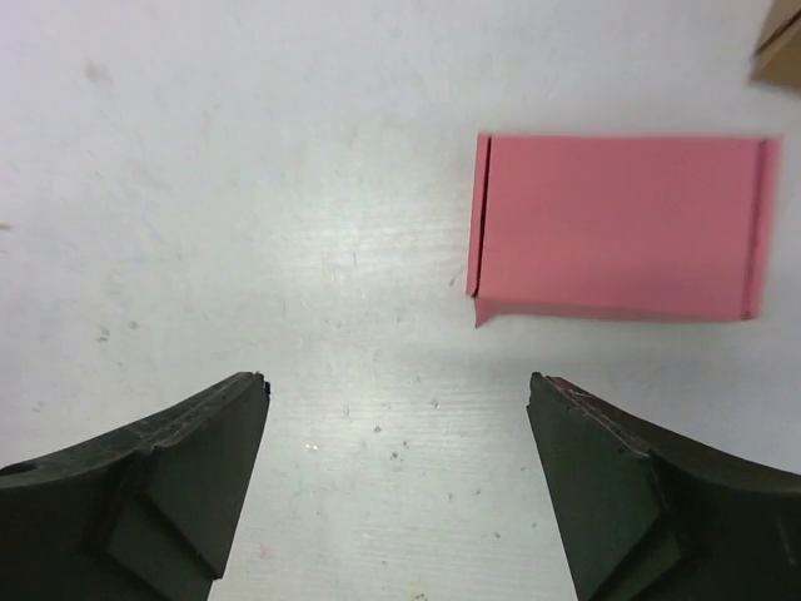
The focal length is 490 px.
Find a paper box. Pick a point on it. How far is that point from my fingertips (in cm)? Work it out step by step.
Where the fingertips would meet: at (388, 361), depth ≈ 14.9 cm
Paper box: at (607, 228), depth ≈ 22.9 cm
Ahead = object depth - fingertip depth = 22.9 - 14.9 = 8.0 cm
Right of the fingertips ≈ 10.1 cm
Down from the fingertips ≈ -5.1 cm
Straight-line distance = √(ahead² + right² + down²) = √(8.0² + 10.1² + (-5.1)²) = 13.9 cm
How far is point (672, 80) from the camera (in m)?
0.24
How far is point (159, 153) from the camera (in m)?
0.32
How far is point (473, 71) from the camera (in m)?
0.27
